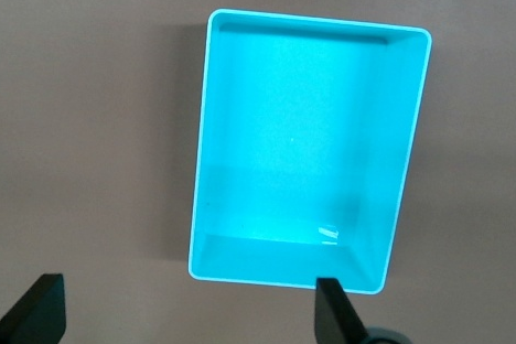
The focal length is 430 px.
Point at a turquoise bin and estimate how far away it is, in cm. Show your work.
Pixel: (311, 99)
Edge pixels: (199, 143), (408, 160)
Size in pixels = sqrt((408 - 199)**2 + (160 - 143)**2) = 210 px
Actual size ~ 24.0 cm
Depth = focal length * actual size / size in pixels = 430 * 24.0 / 210 = 49.1 cm
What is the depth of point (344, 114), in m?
0.545
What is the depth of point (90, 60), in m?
0.534
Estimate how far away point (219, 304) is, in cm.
60.5
